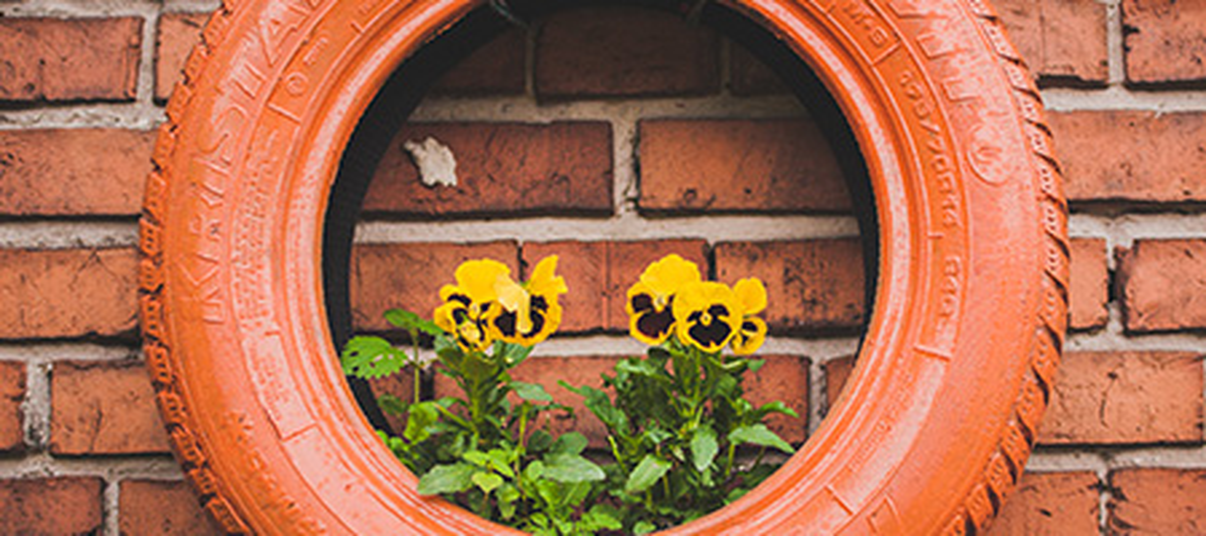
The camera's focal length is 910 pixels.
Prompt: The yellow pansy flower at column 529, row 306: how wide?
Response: 5.5 centimetres

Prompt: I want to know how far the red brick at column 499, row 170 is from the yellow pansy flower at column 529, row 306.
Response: 18.9 centimetres

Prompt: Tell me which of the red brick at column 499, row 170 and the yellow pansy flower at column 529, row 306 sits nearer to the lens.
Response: The yellow pansy flower

